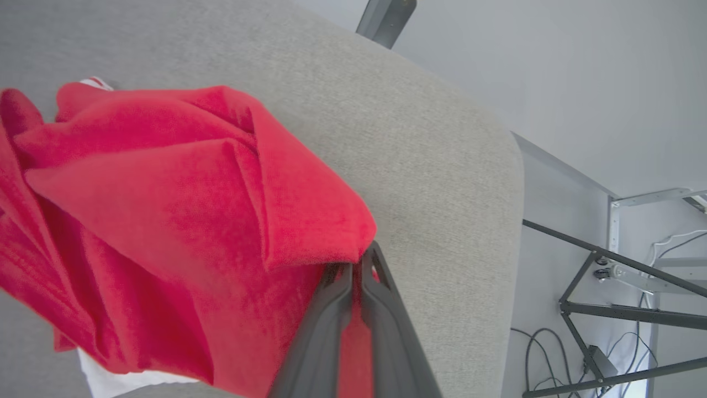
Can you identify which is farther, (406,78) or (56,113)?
(406,78)

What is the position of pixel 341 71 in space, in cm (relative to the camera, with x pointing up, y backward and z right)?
(12.8, -27.2, -1.1)

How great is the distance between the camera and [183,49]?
216 millimetres

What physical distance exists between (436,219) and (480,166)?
0.324 ft

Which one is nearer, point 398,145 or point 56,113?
point 56,113

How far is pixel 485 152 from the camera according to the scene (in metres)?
0.327

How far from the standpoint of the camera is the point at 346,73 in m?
0.273

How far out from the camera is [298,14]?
270 millimetres

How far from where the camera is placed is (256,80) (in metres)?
0.234

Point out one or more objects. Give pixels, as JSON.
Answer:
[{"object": "garment", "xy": [165, 221]}]

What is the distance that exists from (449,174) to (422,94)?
3.80 inches

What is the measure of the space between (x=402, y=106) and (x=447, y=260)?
0.166m

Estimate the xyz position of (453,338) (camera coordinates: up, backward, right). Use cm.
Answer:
(-13.0, -25.0, 9.4)

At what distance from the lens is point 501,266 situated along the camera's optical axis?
289 millimetres

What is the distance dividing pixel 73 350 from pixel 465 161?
0.366 m

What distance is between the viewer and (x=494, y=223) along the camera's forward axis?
0.302 m

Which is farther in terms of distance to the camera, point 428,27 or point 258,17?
point 428,27

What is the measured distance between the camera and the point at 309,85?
0.253 metres
